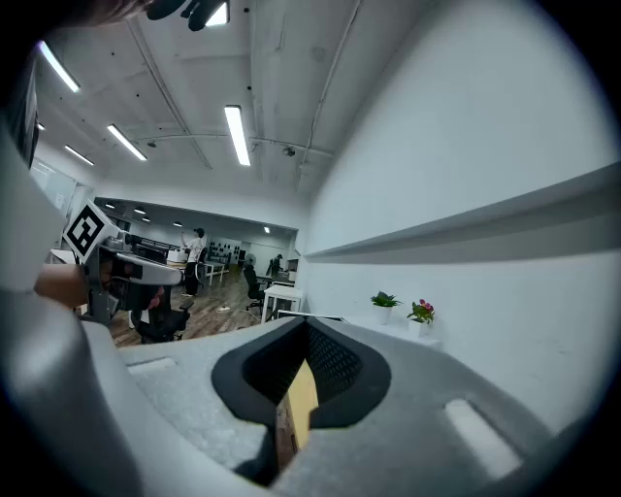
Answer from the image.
Distance of pixel column 222, row 248 from the lens (m)? Answer in JSON.
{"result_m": 4.92}
Report the depth value at pixel column 343, row 278. (Unit: m) Answer in JSON.
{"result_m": 1.56}
distance camera pixel column 422, row 212
(Unit: m) Answer in JSON.
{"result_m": 0.55}
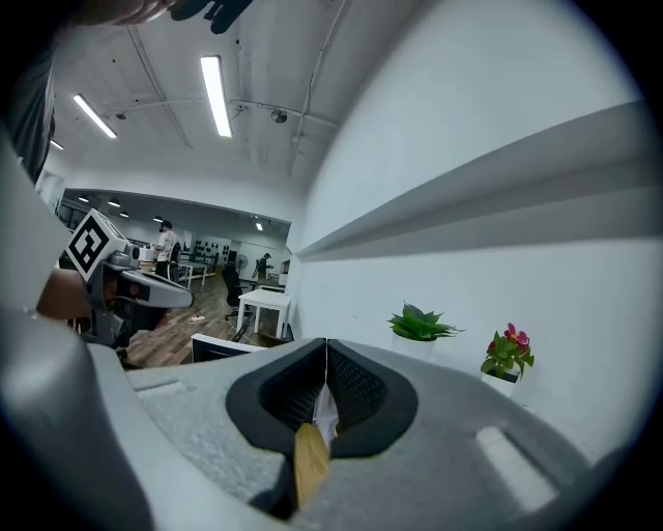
Distance of pixel column 206, row 171 from the lens (m)? Answer in JSON.
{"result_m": 2.40}
Report the depth value at pixel column 218, row 154. (Unit: m) Answer in JSON.
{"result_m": 2.45}
distance camera pixel column 198, row 179
(Unit: m) Answer in JSON.
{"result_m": 2.35}
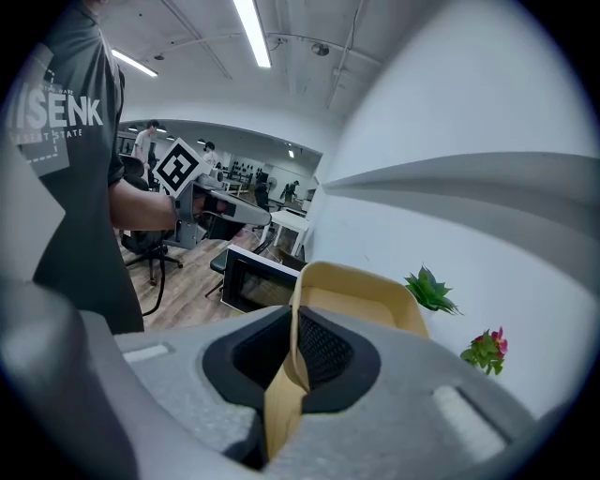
Distance of pixel column 409, row 267 from the lens (m)? Answer in JSON.
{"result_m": 0.50}
Report the depth value at pixel column 208, row 124. (Unit: m) Answer in JSON.
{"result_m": 2.43}
distance camera pixel column 320, row 237
(Unit: m) Answer in JSON.
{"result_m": 2.13}
